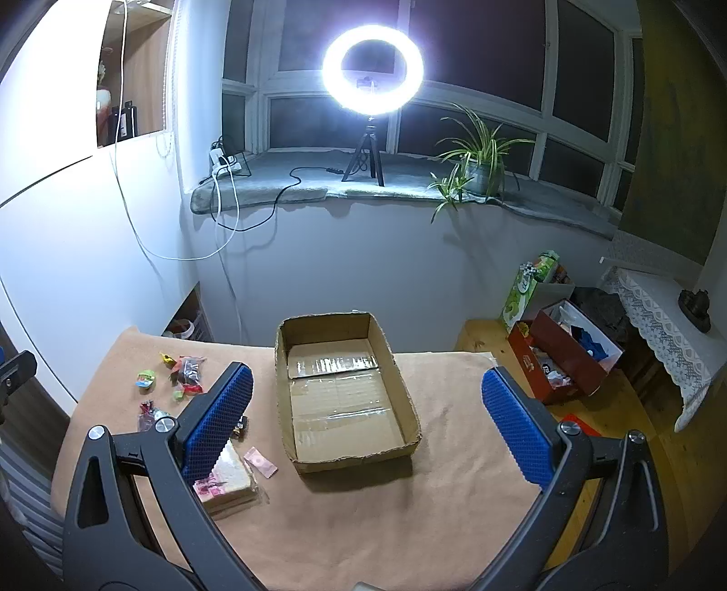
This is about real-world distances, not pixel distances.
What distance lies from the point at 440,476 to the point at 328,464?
6.21 inches

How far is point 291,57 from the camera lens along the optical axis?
40.65 inches

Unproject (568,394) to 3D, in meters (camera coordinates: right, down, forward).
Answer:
(0.625, 0.329, 0.646)

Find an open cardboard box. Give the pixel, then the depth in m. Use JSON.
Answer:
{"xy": [346, 391], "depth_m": 0.426}

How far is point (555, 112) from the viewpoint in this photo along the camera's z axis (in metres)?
1.147

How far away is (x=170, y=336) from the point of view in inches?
30.65

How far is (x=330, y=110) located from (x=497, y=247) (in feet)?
3.521

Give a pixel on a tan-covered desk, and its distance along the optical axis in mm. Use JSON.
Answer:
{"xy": [364, 523], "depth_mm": 253}

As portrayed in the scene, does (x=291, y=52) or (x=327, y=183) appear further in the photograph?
(x=291, y=52)

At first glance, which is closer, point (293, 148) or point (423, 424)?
point (423, 424)

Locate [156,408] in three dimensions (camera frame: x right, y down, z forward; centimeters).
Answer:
(-34.7, 20.3, 33.9)

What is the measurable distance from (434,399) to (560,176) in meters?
1.761

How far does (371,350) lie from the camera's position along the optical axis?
501mm

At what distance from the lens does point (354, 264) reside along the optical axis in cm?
85.2

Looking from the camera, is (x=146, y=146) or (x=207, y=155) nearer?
(x=146, y=146)

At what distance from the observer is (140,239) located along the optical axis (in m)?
0.529

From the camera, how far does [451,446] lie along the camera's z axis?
351 mm

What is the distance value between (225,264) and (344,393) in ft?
2.103

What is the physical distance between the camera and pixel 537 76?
1.048m
